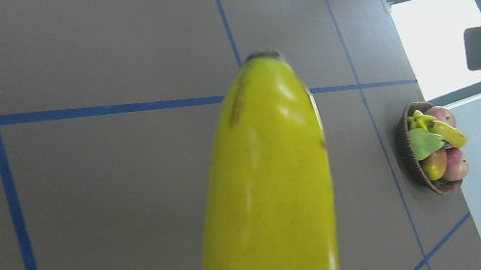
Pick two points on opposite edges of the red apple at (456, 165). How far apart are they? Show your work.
Physical size ≈ 7.7 cm
Opposite edges: (454, 180), (459, 149)
Size in the image = √((459 - 454)² + (180 - 149)²) = 31 px
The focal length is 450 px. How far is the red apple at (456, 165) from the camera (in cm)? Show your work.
Distance = focal length × physical size / size in the image = 450 × 7.7 / 31 = 111.8 cm
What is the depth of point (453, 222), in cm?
113.8
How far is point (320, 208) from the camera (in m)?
0.128
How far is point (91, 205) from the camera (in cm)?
45.4
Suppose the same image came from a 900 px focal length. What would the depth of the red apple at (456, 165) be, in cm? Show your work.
Distance = focal length × physical size / size in the image = 900 × 7.7 / 31 = 223.5 cm
